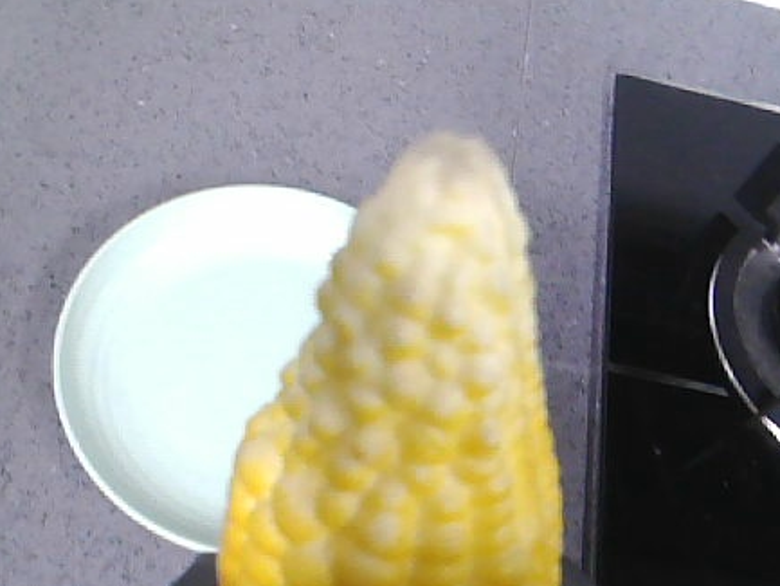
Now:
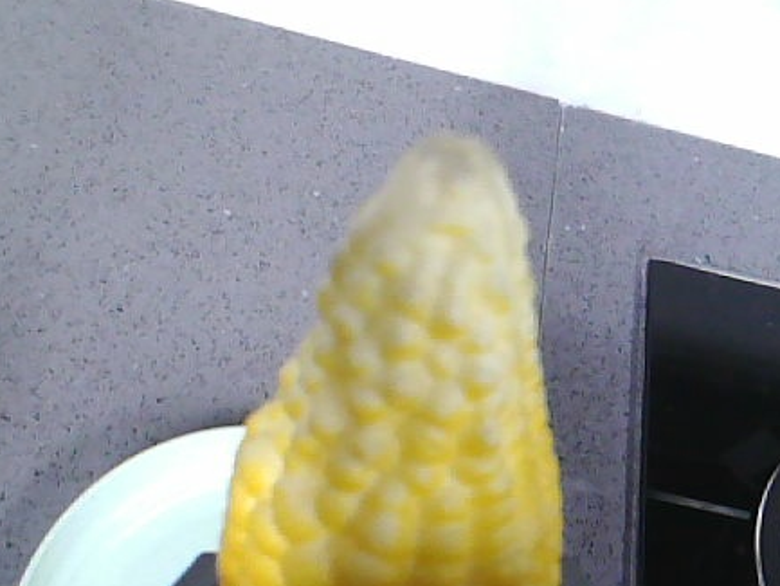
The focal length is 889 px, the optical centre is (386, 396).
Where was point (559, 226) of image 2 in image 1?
[533, 47]
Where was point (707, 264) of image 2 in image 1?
[668, 79]
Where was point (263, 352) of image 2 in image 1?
[270, 141]
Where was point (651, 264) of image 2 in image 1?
[617, 79]
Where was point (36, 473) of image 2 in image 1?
[74, 229]
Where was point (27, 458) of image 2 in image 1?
[65, 217]
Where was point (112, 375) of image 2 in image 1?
[136, 154]
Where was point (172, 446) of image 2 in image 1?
[193, 199]
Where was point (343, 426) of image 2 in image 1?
moved
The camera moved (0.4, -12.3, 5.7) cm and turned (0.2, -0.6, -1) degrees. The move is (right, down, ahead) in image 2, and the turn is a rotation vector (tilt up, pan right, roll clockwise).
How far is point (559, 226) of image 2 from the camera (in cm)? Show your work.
Same point in image 1: (533, 47)
Lens distortion: small
Without the rotation = (533, 47) rotated by (-0.2, 0.6, 1) degrees = (548, 53)
Disparity in y = 53 - 226 = -173 px
Pixels from centre = 53 - 396 = -343 px
Depth = (focal length × move down - pixels from centre × move ahead) / disparity = (889 × (-12.3) - (-343) × 5.7) / (-173) = (-10934.7 - (-1955.1)) / (-173) = -8979.6 / (-173) = 51.9 cm
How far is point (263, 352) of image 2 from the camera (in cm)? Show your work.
Same point in image 1: (270, 141)
Lens distortion: small
Without the rotation = (270, 141) rotated by (-0.2, 0.6, 1) degrees = (284, 143)
Disparity in y = 143 - 352 = -209 px
Pixels from centre = 143 - 396 = -253 px
Depth = (focal length × move down - pixels from centre × move ahead) / disparity = (889 × (-12.3) - (-253) × 5.7) / (-209) = (-10934.7 - (-1442.1)) / (-209) = -9492.6 / (-209) = 45.4 cm
